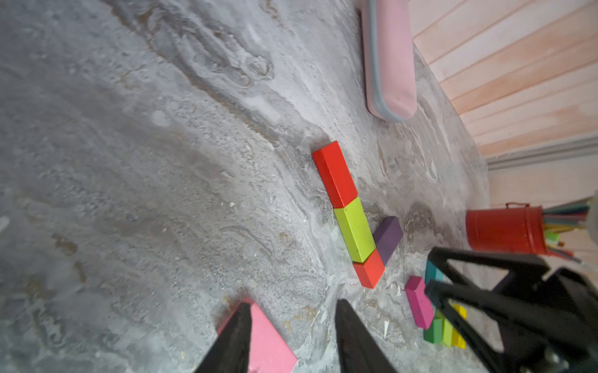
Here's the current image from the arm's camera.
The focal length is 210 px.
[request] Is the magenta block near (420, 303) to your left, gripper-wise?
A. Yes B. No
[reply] B
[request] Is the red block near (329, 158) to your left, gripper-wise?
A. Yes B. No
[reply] B
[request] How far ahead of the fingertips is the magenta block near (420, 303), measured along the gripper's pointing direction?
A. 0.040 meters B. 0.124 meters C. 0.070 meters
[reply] B
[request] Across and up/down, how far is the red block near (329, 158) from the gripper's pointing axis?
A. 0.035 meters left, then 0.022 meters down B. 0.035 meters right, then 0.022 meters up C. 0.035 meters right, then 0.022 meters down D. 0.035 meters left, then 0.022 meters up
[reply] B
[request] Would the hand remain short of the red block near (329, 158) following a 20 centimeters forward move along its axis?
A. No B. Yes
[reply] A
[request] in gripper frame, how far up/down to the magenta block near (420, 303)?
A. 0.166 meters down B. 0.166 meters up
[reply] A
